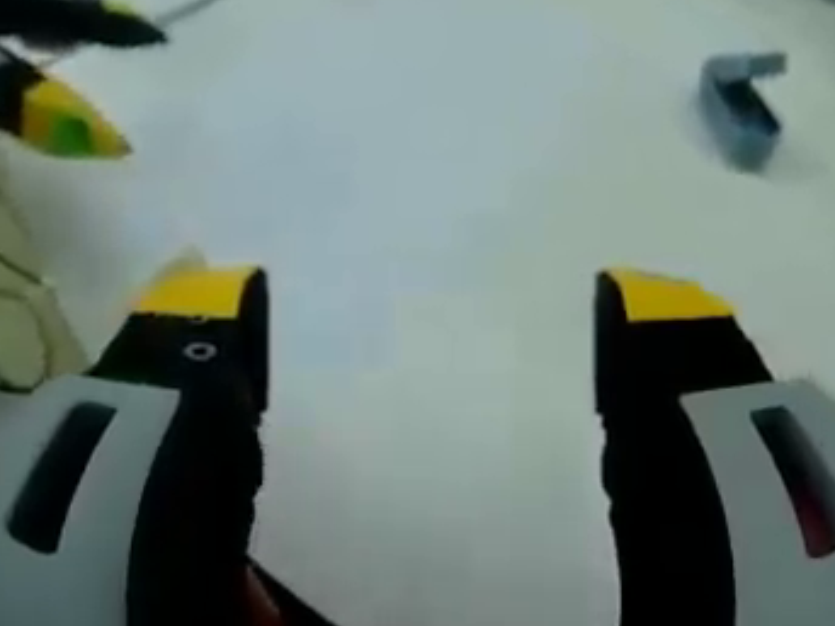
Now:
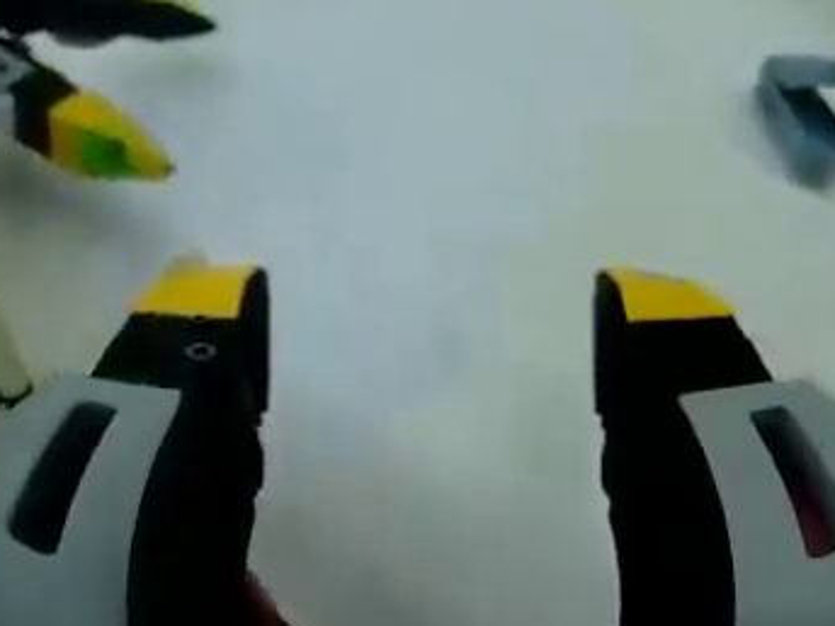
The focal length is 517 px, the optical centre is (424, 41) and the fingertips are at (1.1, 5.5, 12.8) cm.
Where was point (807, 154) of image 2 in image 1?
[743, 141]
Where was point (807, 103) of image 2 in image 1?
[742, 96]
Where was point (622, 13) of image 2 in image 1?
[590, 29]
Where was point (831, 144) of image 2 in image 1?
[763, 130]
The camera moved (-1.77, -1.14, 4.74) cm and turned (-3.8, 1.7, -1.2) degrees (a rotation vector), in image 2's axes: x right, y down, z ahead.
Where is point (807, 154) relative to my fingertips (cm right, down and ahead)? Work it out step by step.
Match in image 1: (743, 141)
Lens distortion: too large to triangulate
Estimated depth ~ 17.7 cm
Right of the camera ~ 16.8 cm
Down from the camera ~ 5.0 cm
Offset = (right, down, depth) - fingertips = (16.8, 5.0, 17.7) - (1.1, 5.5, 12.8) = (15.7, -0.5, 4.9) cm
Between the fingers? no
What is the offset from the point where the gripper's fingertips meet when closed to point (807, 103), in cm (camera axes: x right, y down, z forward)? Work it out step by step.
Match in image 1: (742, 96)
Lens distortion: too large to triangulate
Estimated depth ~ 19.2 cm
Right of the camera ~ 17.9 cm
Down from the camera ~ 2.9 cm
Offset = (right, down, depth) - fingertips = (17.9, 2.9, 19.2) - (1.1, 5.5, 12.8) = (16.8, -2.6, 6.4) cm
Between the fingers? no
